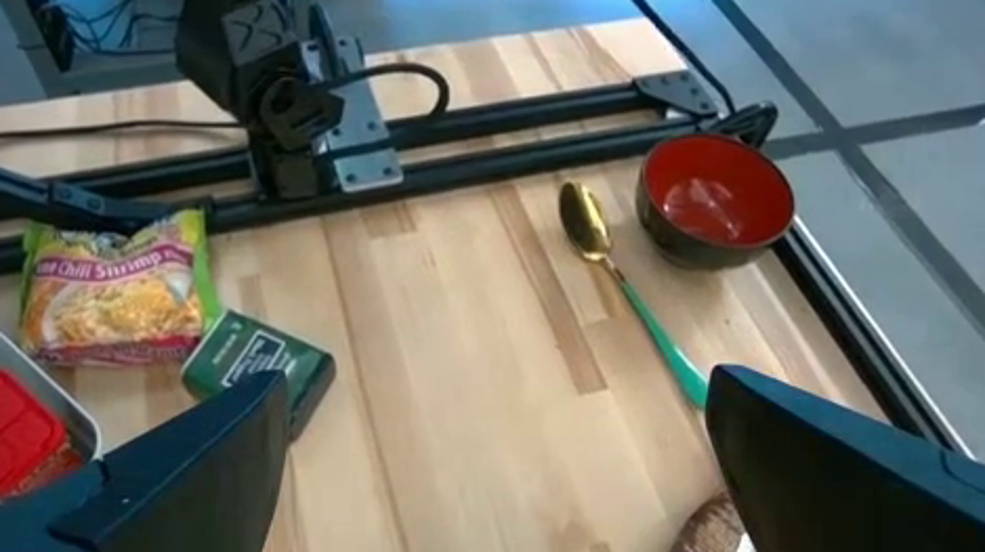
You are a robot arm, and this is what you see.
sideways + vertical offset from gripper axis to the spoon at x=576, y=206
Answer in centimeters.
8.9cm right, 7.4cm down
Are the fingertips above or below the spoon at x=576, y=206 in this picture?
below
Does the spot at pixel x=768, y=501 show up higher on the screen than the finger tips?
no
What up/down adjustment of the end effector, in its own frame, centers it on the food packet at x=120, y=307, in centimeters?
10.9cm down
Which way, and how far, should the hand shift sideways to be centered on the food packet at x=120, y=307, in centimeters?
22.2cm left
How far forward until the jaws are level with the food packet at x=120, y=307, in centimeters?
30.8cm
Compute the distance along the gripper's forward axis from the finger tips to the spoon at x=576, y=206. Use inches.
17.1in
